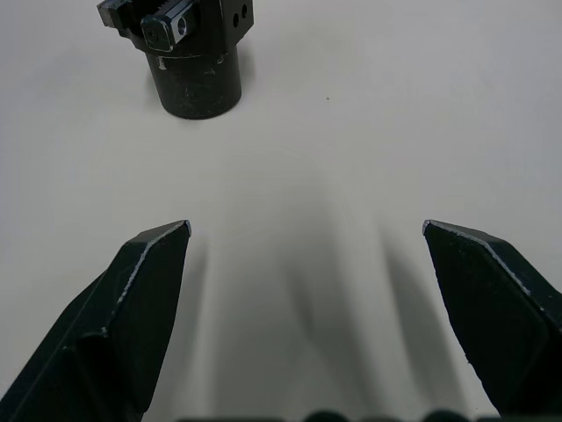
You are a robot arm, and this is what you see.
Work out whether the spot at pixel (254, 205) or the spot at pixel (232, 347) is the more distant one.
Answer: The spot at pixel (254, 205)
Can you measure the spot at pixel (254, 205) to the spot at pixel (342, 252)?
Answer: About 4.4cm
I need to know: is the spot at pixel (524, 323) over 9cm from the camera? True or false?
Answer: False
Please tell me whether the spot at pixel (161, 239) or the spot at pixel (342, 252) is farther from the camera.
Answer: The spot at pixel (342, 252)
Is the spot at pixel (219, 339) out past 30cm from the camera? True or false?
Answer: False
